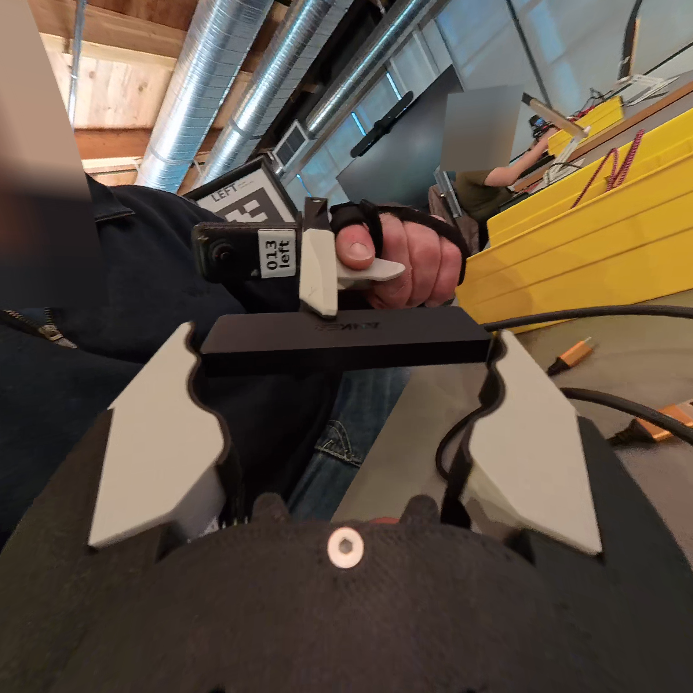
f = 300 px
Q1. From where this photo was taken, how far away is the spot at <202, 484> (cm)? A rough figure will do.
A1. approximately 6 centimetres

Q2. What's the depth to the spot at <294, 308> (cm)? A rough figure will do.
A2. approximately 43 centimetres

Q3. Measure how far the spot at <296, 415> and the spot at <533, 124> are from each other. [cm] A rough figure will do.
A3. approximately 197 centimetres

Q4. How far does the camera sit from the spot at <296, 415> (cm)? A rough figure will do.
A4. approximately 35 centimetres

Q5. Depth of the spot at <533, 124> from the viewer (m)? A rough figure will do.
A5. approximately 1.51 metres

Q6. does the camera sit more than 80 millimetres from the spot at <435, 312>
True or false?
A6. true

